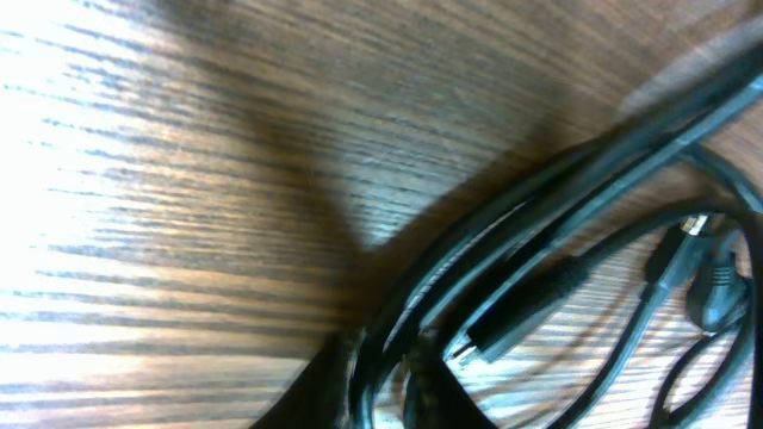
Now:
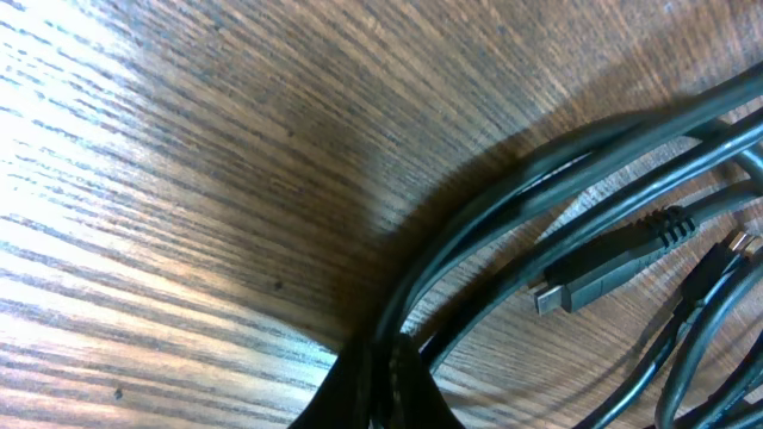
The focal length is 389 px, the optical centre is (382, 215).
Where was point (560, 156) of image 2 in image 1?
moved
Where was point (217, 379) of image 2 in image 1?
out of view
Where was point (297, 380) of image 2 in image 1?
out of view
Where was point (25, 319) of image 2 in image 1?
out of view
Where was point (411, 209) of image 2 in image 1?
moved
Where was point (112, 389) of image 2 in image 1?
out of view
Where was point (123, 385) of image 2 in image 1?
out of view
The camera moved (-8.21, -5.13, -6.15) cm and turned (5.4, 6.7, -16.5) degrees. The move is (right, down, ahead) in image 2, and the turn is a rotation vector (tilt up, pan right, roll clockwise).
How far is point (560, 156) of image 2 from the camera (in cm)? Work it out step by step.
Match in image 1: it moved, so can't triangulate
Depth ≈ 7.9 cm
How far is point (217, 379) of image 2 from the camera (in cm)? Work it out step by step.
Match in image 1: out of view, so can't triangulate
Depth ≈ 8.8 cm
